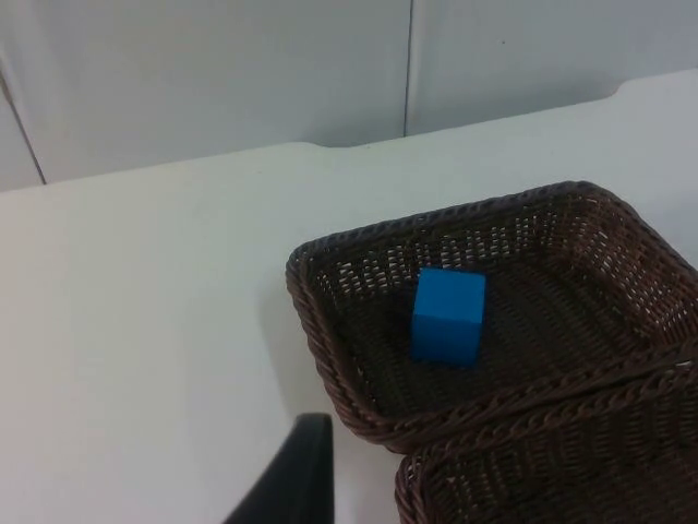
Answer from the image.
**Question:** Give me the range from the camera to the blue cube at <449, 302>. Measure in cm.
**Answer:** 48.0

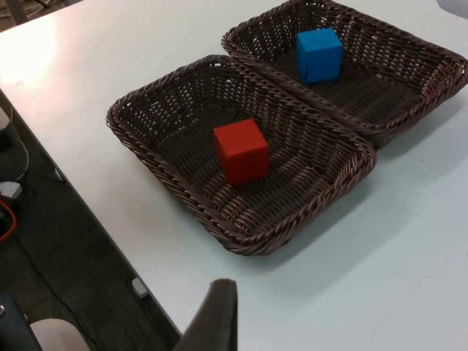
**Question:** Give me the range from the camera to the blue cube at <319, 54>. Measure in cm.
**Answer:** 58.9

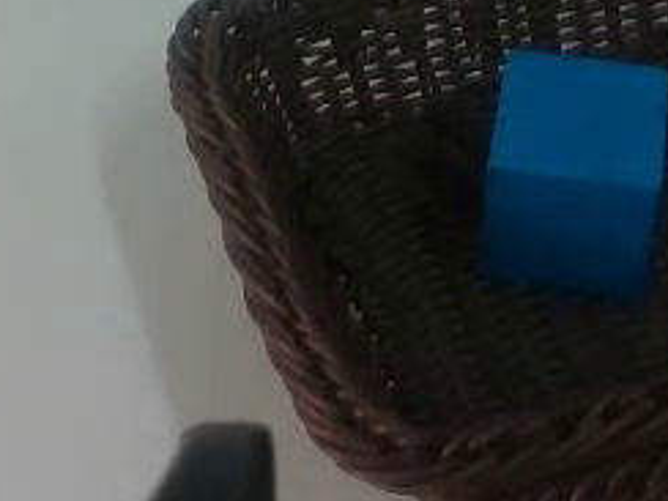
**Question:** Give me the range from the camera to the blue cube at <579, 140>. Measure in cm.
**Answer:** 47.9

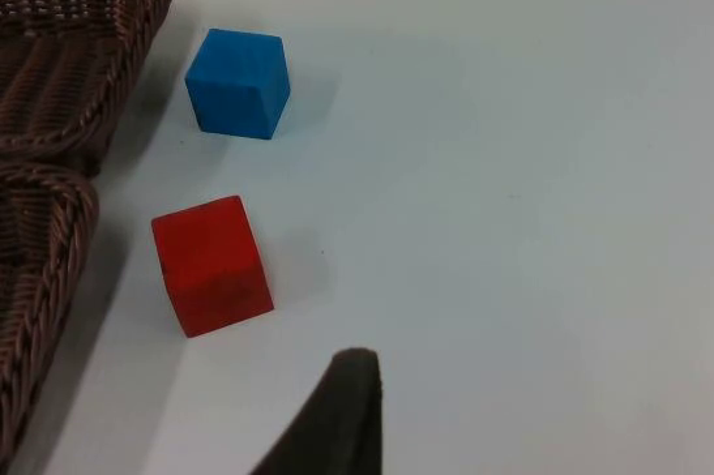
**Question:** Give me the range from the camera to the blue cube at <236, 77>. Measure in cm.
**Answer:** 49.3

